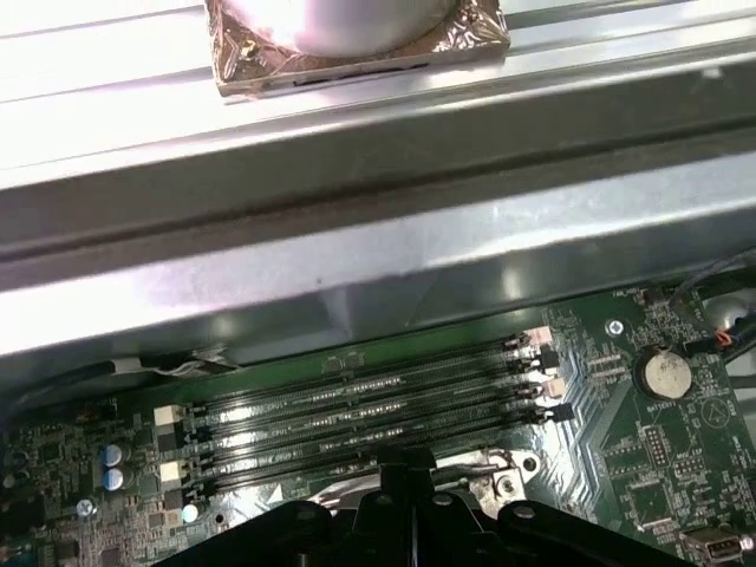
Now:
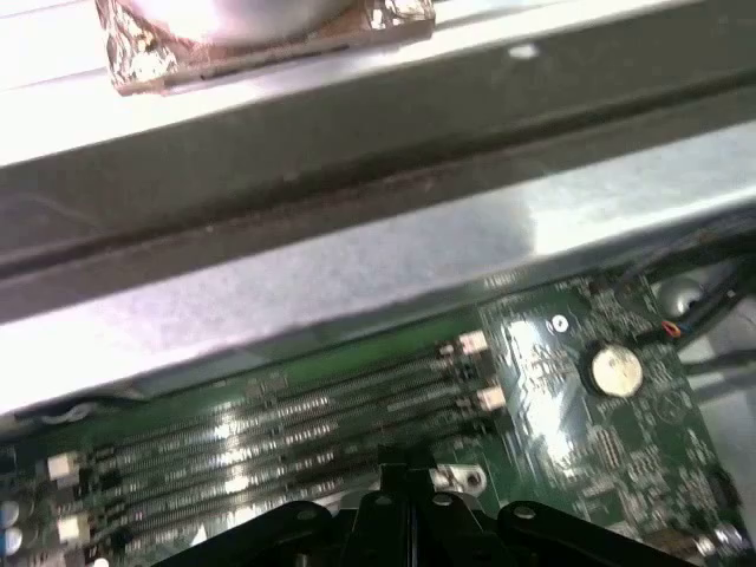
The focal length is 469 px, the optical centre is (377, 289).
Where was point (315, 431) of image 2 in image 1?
[387, 407]
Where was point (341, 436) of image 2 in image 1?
[411, 414]
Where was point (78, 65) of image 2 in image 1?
[185, 65]
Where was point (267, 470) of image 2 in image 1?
[341, 439]
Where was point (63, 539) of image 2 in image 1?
[164, 480]
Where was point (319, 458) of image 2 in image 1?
[389, 432]
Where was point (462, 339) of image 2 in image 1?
[527, 333]
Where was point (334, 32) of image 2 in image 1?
[417, 50]
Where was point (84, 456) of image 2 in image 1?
[184, 410]
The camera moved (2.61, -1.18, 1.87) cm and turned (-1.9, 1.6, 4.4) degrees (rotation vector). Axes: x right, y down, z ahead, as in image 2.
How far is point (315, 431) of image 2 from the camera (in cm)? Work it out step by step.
Match in image 1: (387, 407)
Lens distortion: small
Corrected for the turn = (387, 407) rotated by (1.9, -1.6, -4.4) degrees = (382, 390)
Disparity in x = 382 - 315 = 67 px
Pixels from centre = 382 - 377 = 5 px
Depth = (focal length · move right - pixels from centre · move ahead) / disparity = (469 · 2.61 - 5 · 1.87) / 67 = (1224.09 - 9.35) / 67 = 1214.74 / 67 = 18.1 cm
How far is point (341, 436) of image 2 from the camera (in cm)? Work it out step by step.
Match in image 1: (411, 414)
Lens distortion: small
Corrected for the turn = (411, 414) rotated by (1.9, -1.6, -4.4) degrees = (406, 395)
Disparity in x = 406 - 341 = 65 px
Pixels from centre = 406 - 377 = 29 px
Depth = (focal length · move right - pixels from centre · move ahead) / disparity = (469 · 2.61 - 29 · 1.87) / 65 = (1224.09 - 54.23) / 65 = 1169.86 / 65 = 18.0 cm
